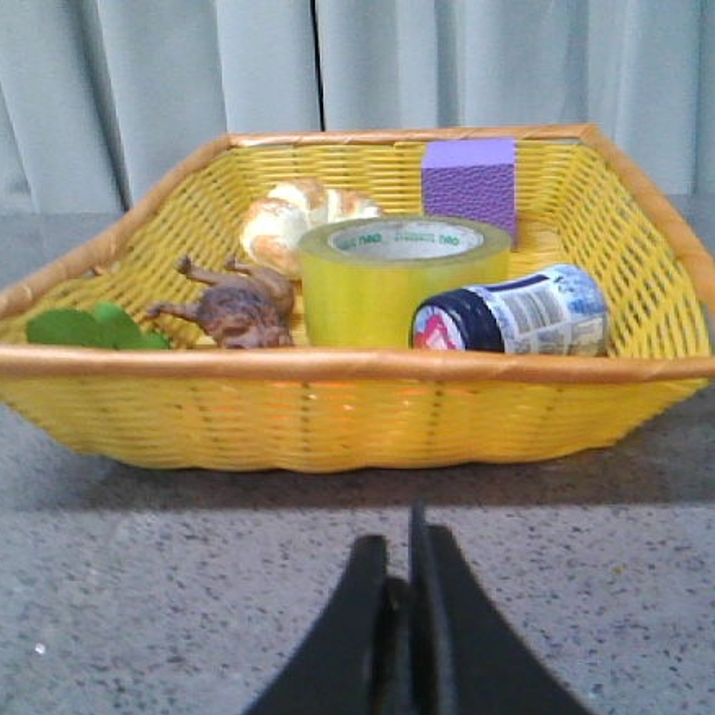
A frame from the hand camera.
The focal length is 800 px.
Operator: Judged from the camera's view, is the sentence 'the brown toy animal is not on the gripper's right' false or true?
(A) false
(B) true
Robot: B
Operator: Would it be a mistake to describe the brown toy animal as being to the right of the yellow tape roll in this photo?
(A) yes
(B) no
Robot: A
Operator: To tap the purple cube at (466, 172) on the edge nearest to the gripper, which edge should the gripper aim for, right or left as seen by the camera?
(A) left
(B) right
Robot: A
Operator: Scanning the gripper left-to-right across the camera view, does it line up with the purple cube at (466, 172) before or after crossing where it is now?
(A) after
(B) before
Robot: A
